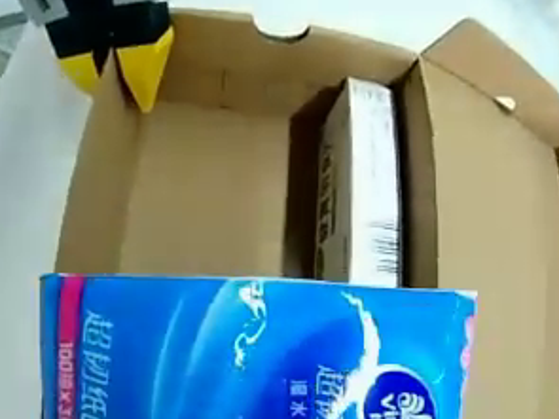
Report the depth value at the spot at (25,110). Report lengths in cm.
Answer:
24.6 cm
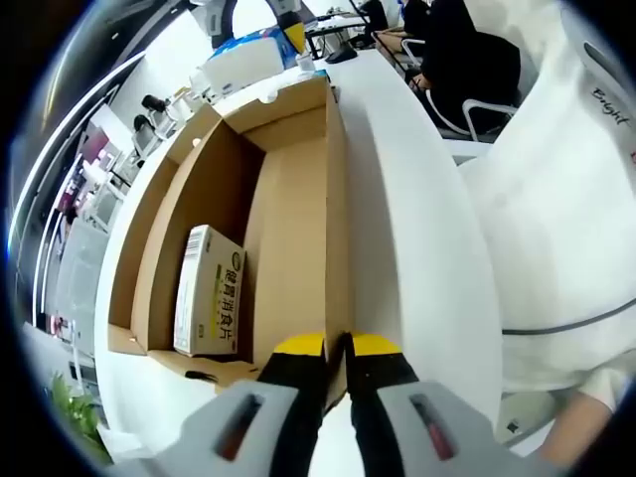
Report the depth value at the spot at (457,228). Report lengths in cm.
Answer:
17.6 cm
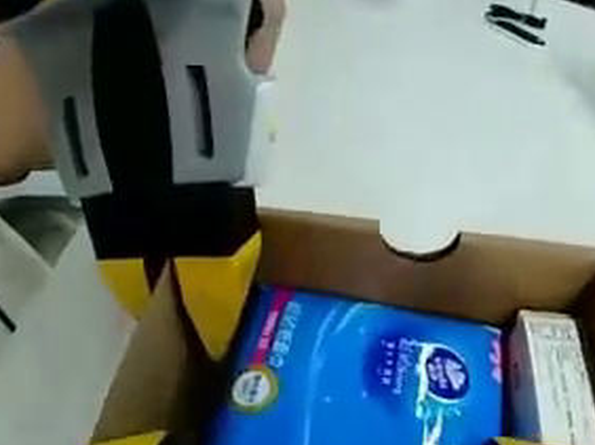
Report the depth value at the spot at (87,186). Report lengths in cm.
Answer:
13.6 cm
